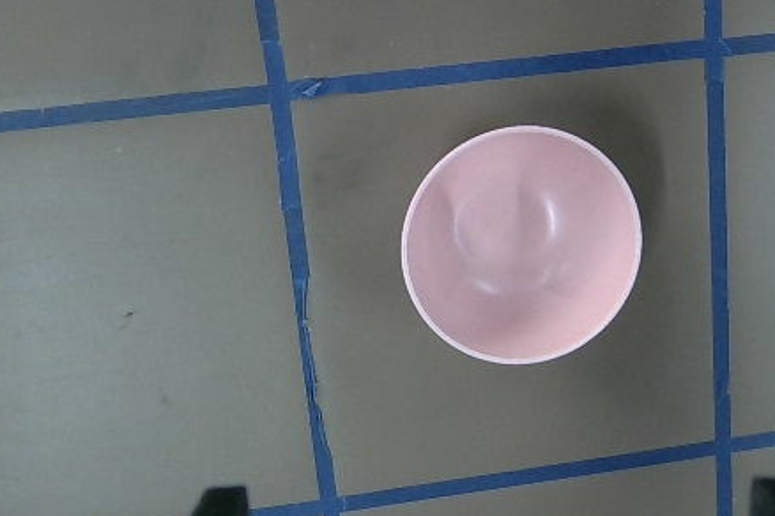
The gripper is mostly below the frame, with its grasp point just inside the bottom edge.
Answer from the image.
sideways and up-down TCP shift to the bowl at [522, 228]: 1.3 inches to the right, then 0.6 inches up
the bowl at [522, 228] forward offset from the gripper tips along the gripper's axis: 11.4 inches
